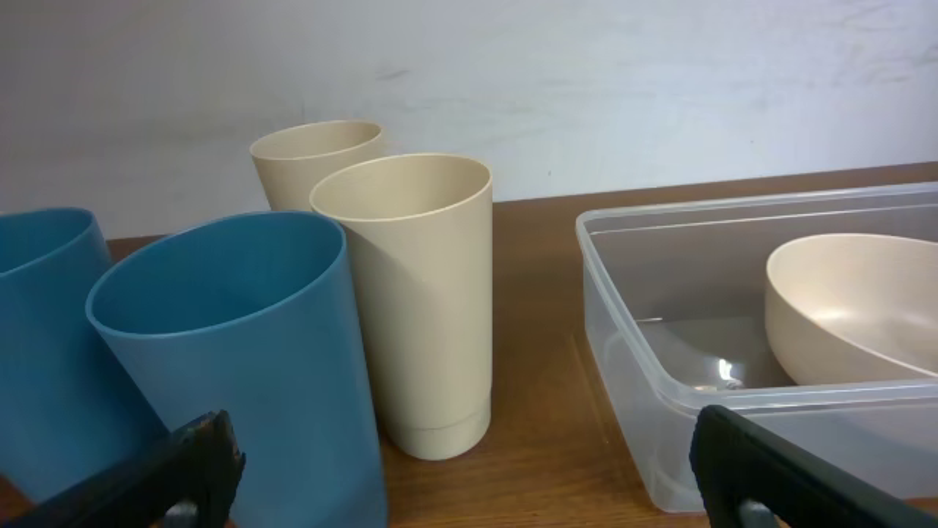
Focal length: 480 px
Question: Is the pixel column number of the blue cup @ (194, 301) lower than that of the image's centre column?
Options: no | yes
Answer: yes

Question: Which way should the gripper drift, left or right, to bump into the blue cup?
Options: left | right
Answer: left

